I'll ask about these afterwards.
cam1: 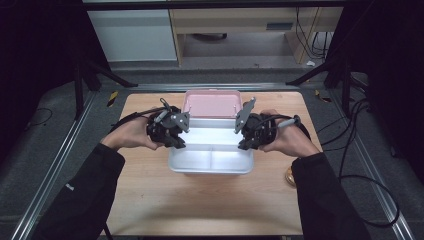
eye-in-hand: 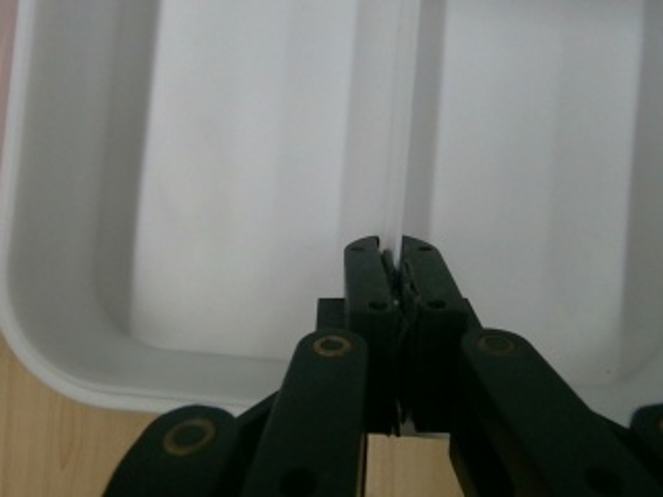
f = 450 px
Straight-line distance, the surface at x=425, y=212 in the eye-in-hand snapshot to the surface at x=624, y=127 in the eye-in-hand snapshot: 8.8 centimeters.
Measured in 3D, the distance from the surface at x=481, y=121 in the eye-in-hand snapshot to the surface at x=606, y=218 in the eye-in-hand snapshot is 6.4 centimeters.
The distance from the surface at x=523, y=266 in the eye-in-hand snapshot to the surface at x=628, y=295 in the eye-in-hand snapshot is 4.4 centimeters.
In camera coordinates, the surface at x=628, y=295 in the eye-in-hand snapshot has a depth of 17.7 centimeters.
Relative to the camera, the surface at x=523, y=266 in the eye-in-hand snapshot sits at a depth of 17.9 centimeters.
